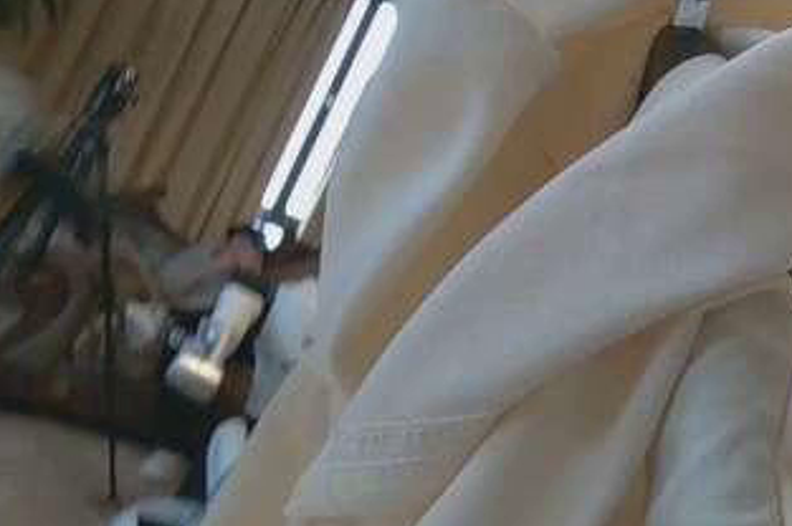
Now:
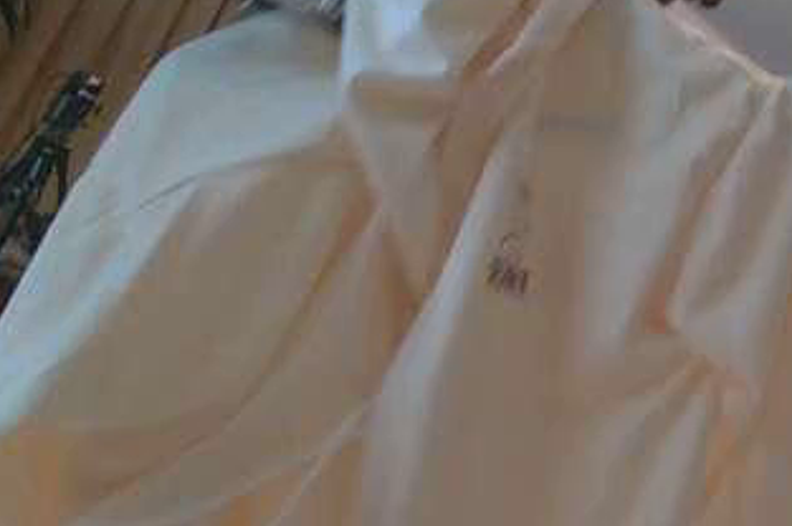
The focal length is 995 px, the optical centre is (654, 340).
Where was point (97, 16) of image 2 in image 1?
out of view
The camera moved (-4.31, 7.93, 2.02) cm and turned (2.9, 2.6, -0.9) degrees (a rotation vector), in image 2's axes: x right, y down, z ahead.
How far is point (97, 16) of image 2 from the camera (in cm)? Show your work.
Same point in image 1: out of view, so can't triangulate
Depth by eye ≈ 415.1 cm
